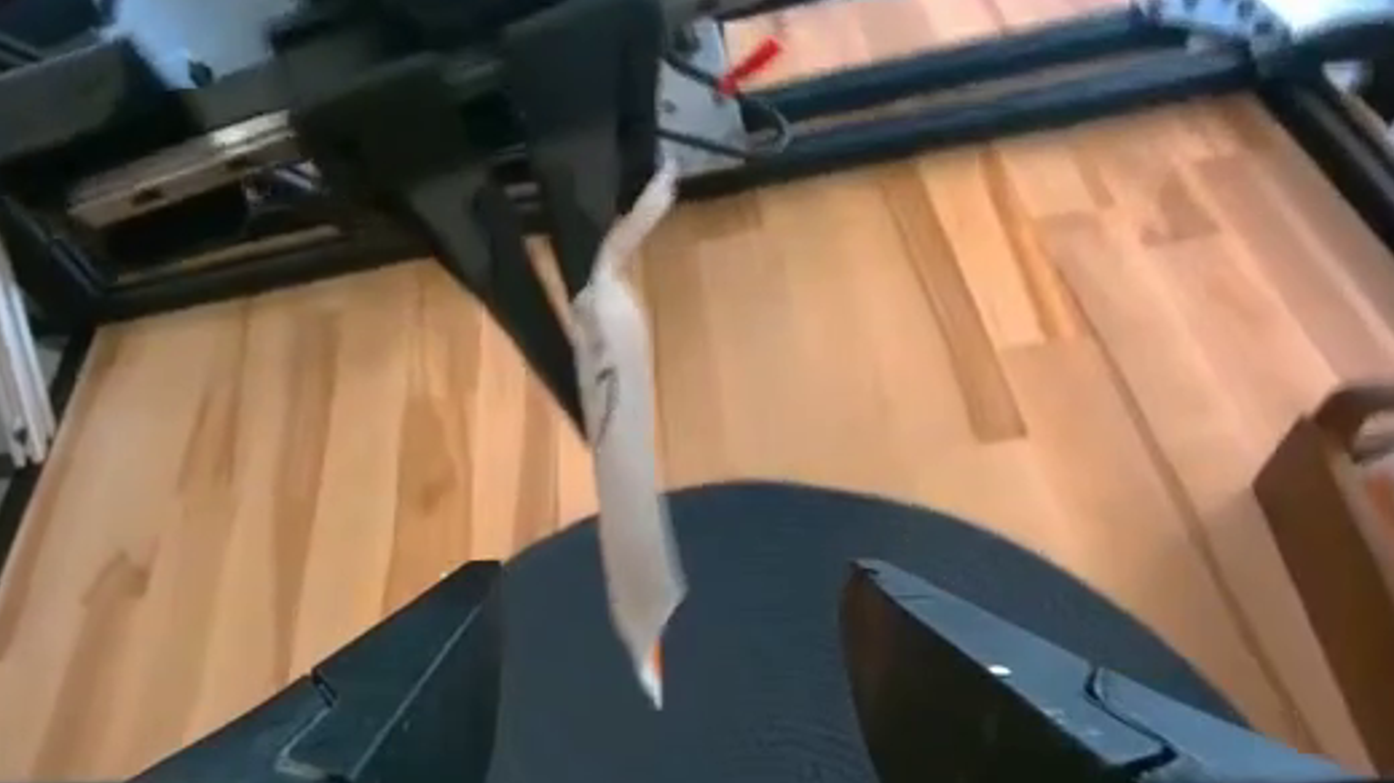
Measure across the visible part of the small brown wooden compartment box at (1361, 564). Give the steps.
Physical size ≈ 12.2 cm
Opposite edges: (1361, 387), (1361, 736)
Apparent size = 736 − 387 = 349 px
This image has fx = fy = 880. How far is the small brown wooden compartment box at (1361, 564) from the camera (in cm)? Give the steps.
Distance from the camera = focal length × physical size ÷ apparent size = 880 × 12.2 ÷ 349 = 30.8 cm
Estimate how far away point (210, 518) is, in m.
0.468
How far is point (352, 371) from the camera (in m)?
0.509
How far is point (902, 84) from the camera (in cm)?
52.4
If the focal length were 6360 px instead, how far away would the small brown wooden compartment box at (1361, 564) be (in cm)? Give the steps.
Distance from the camera = focal length × physical size ÷ apparent size = 6360 × 12.2 ÷ 349 = 222.3 cm
